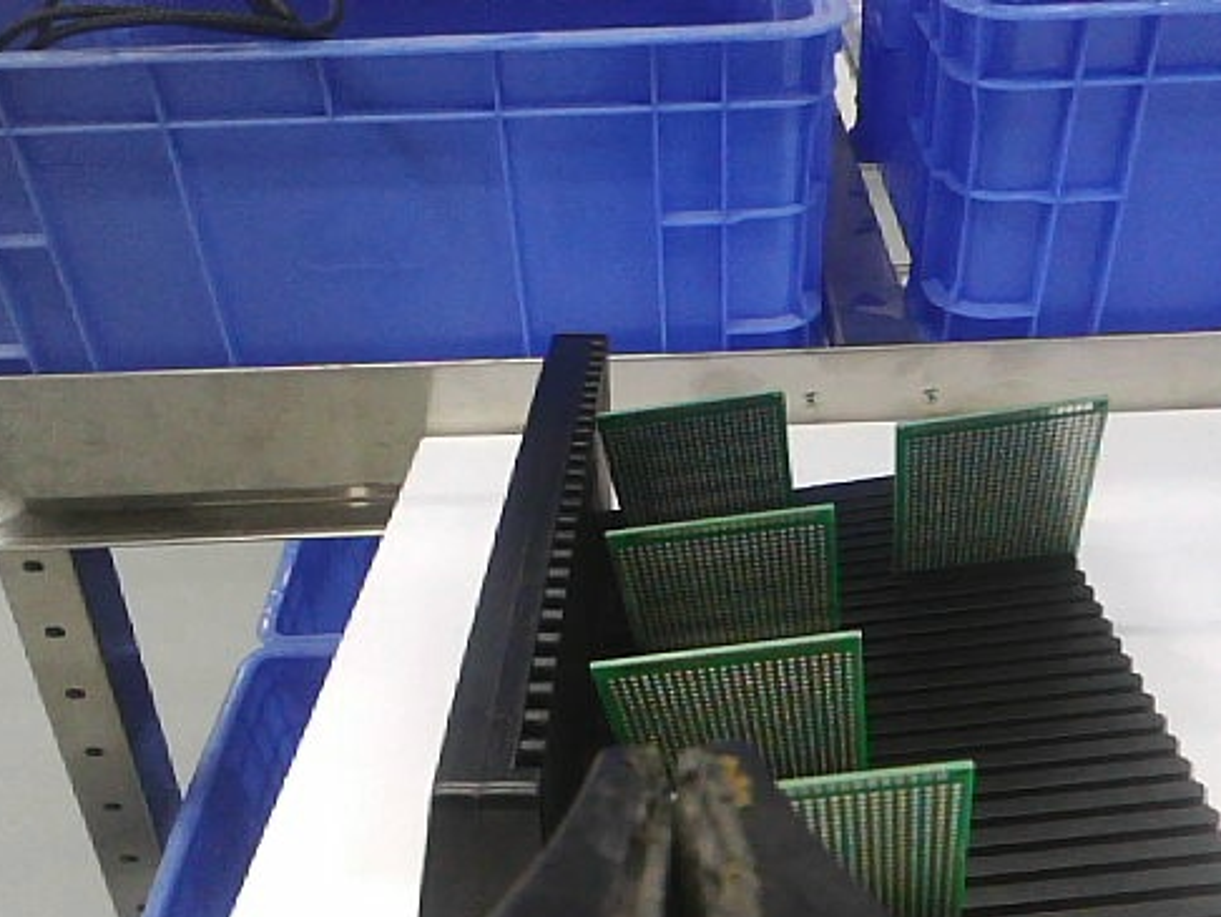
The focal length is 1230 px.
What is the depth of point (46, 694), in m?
0.82
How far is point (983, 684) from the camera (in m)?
0.35
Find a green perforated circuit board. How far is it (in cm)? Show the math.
Position in the image: (729, 579)
Edges: (622, 593), (834, 567)
Apparent size = √((834 − 622)² + (593 − 567)²) = 214 px
Physical size ≈ 5.9 cm
Distance = focal length × physical size / apparent size = 1230 × 5.9 / 214 = 33.9 cm
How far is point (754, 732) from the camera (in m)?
0.30
